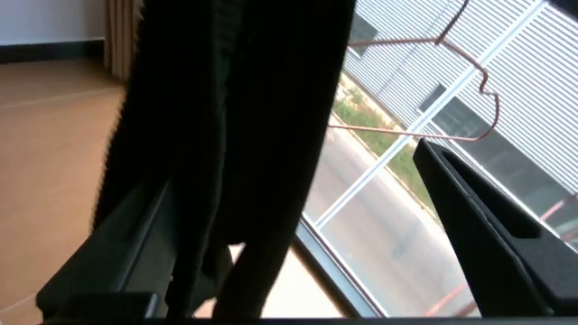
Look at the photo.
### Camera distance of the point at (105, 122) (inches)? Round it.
47 in

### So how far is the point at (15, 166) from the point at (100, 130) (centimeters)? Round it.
29 cm

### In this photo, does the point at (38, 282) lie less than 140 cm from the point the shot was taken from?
yes

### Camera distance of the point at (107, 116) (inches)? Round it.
48 in

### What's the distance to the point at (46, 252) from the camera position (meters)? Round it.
0.87 m

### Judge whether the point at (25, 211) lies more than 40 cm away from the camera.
yes

